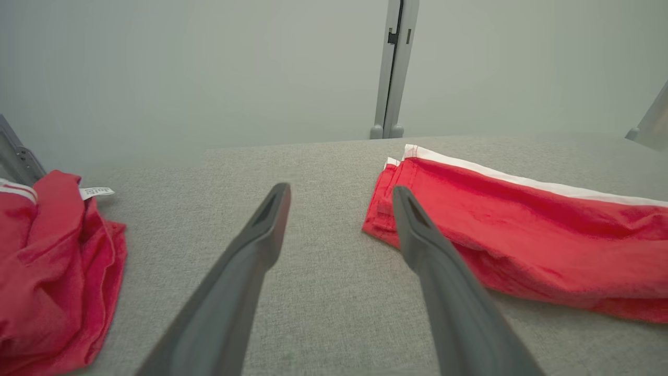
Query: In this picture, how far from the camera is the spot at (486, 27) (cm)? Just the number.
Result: 65.3
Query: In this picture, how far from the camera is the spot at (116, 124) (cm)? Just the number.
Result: 64.2
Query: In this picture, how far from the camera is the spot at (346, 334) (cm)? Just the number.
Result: 17.1
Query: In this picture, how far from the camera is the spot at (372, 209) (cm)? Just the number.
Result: 25.2
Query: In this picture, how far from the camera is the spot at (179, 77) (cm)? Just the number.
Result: 60.8
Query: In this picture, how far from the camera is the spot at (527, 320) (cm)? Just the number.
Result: 18.0
